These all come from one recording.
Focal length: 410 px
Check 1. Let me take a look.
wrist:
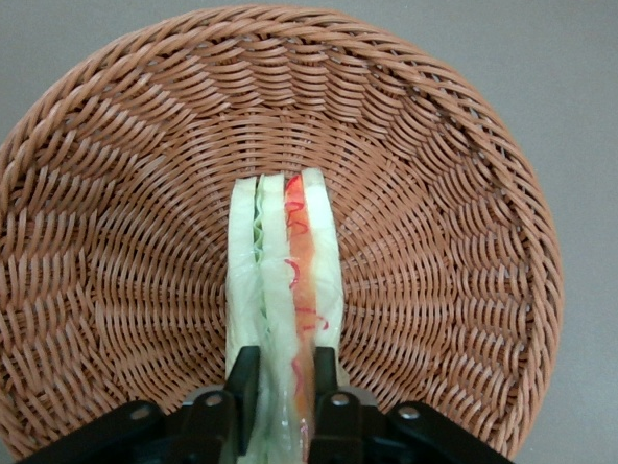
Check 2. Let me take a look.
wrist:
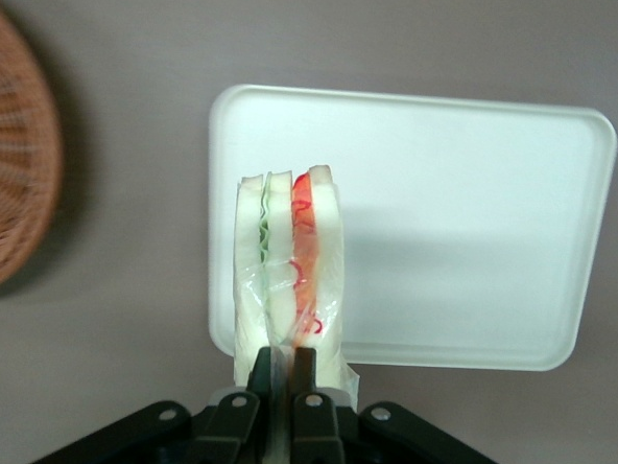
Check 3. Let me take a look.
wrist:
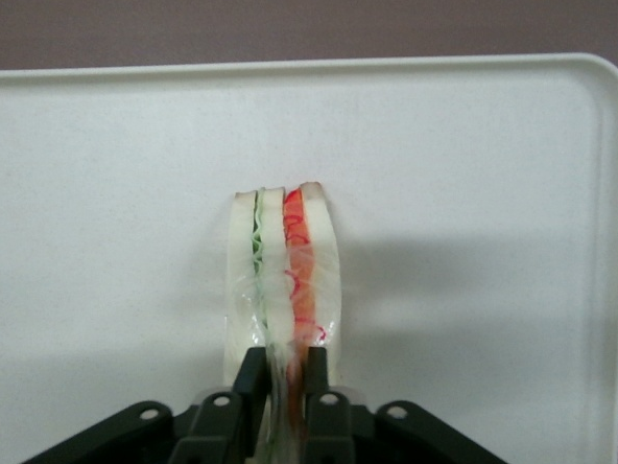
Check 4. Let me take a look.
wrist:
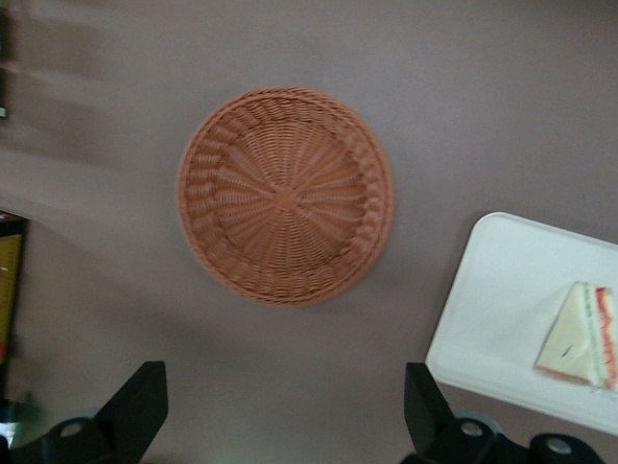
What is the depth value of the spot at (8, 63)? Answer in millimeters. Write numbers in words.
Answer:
six hundred sixteen millimetres
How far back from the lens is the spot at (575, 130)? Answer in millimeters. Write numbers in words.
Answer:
five hundred thirty-one millimetres
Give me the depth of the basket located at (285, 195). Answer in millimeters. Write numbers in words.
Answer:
five hundred eighty-one millimetres
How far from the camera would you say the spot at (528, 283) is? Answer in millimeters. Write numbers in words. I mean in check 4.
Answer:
five hundred sixty-seven millimetres
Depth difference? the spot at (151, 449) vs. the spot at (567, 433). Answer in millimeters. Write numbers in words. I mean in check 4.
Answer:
ninety-eight millimetres
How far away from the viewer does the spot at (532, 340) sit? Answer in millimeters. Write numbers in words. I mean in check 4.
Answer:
five hundred seventy-eight millimetres
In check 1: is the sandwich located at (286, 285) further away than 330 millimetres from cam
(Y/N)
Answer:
N
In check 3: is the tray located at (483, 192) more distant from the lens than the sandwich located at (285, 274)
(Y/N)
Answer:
Y
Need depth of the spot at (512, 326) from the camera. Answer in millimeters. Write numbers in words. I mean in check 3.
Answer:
two hundred thirty millimetres
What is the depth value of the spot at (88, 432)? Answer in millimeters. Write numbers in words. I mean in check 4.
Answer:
one hundred five millimetres
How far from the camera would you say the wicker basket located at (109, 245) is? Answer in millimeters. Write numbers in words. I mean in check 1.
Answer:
two hundred thirty-four millimetres
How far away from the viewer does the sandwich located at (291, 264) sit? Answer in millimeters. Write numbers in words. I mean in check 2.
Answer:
one hundred fifty-eight millimetres
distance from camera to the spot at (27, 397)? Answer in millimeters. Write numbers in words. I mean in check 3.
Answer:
two hundred twenty-six millimetres
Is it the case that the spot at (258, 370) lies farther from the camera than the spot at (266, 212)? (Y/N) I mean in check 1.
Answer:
N
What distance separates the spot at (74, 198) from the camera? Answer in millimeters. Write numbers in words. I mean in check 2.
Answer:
three hundred ninety millimetres
